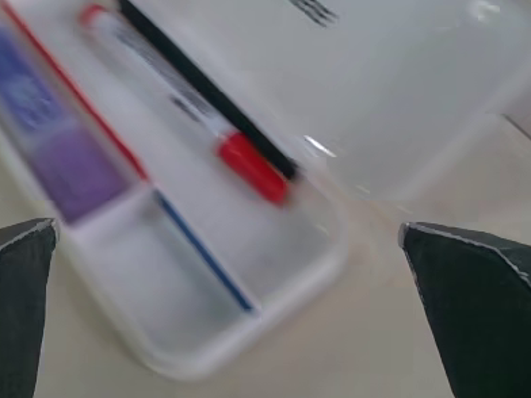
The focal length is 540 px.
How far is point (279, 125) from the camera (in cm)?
21.6
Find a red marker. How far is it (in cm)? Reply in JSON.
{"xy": [110, 30], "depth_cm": 24.5}
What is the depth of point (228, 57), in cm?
23.0
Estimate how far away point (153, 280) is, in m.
0.190
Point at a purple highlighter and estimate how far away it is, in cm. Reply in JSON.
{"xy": [77, 175], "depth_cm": 20.0}
